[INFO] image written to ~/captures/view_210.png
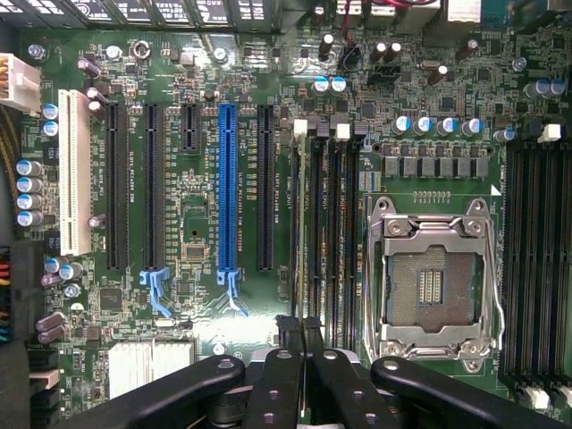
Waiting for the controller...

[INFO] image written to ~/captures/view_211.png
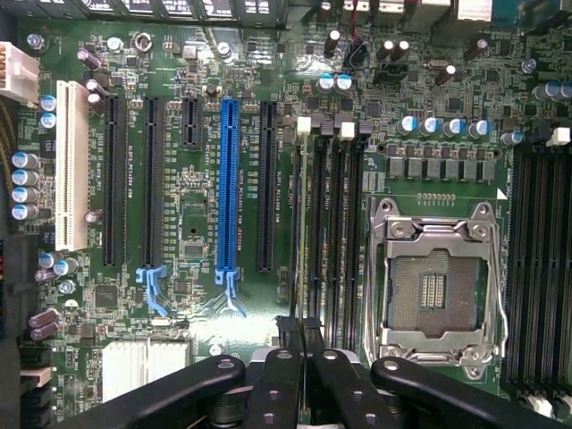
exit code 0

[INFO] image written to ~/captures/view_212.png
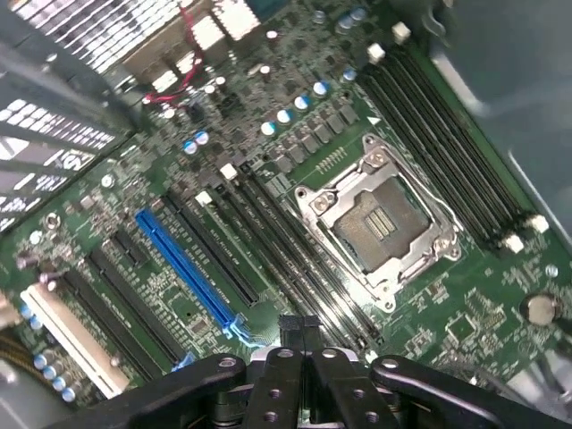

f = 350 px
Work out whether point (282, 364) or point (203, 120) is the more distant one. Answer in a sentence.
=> Point (203, 120), it's more distant.
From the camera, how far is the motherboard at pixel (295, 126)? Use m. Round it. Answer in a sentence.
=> It's about 0.23 m away.
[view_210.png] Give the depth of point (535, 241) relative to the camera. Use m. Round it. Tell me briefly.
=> Roughly 0.20 m.
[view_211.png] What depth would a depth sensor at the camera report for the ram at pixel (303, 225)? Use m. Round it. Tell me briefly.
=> Estimated at 0.19 m.
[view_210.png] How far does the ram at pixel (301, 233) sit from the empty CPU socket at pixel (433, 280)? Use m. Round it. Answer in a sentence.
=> They're about 0.08 m apart.
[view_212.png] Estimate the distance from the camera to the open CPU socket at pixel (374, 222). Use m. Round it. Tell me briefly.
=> Close to 0.23 m.
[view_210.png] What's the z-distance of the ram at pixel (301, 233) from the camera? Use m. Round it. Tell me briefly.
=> Estimated at 0.19 m.
